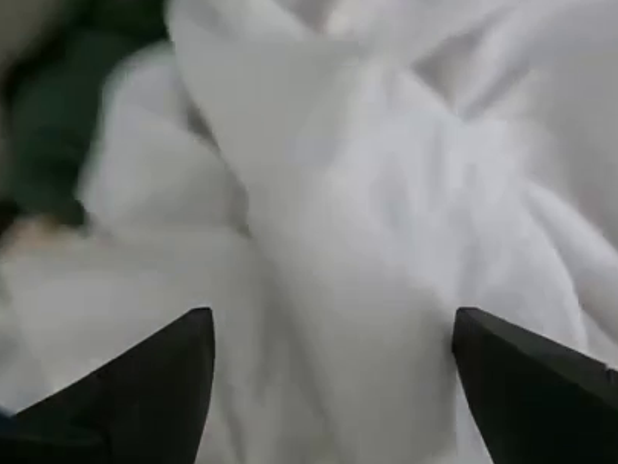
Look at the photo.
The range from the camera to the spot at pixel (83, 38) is 30.6 centimetres.
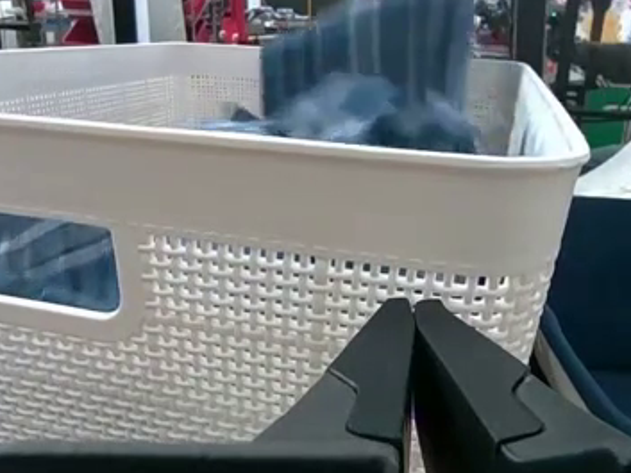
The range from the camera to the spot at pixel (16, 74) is 30.6 centimetres.
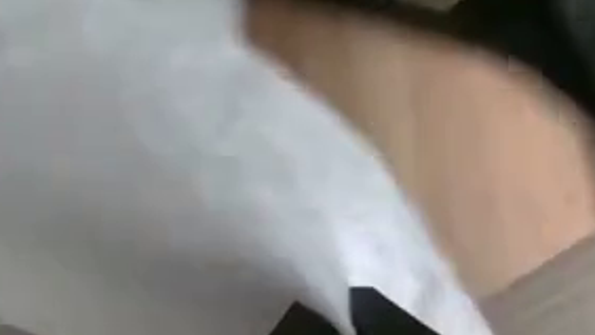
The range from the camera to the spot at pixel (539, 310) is 25.8 centimetres.
